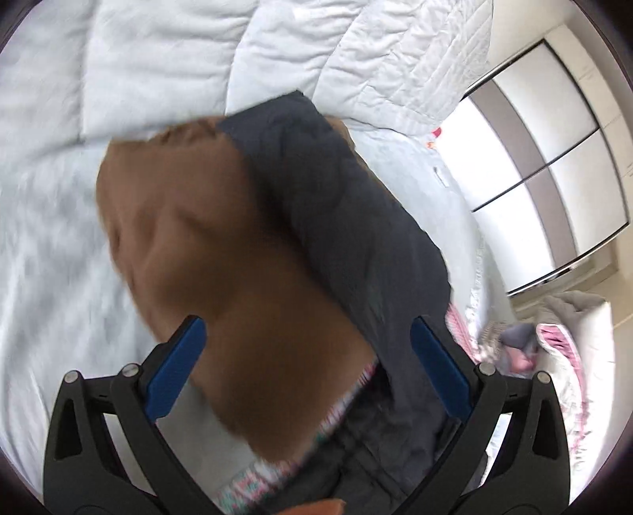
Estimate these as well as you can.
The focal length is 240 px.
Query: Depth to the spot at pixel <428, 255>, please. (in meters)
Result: about 0.288 metres
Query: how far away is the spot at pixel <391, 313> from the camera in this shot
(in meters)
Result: about 0.223 metres
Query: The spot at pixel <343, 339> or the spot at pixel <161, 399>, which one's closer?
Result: the spot at pixel <161, 399>
